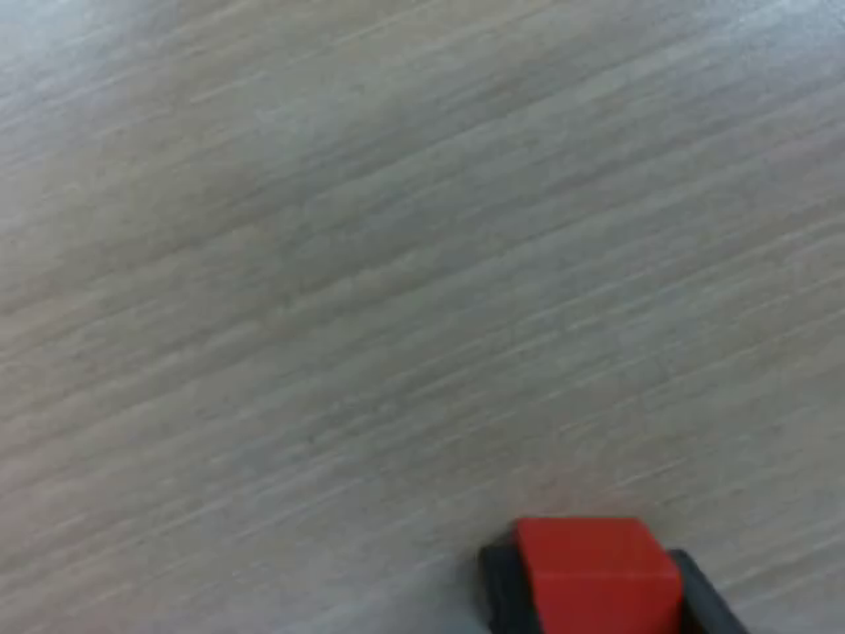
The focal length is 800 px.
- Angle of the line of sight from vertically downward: 8°
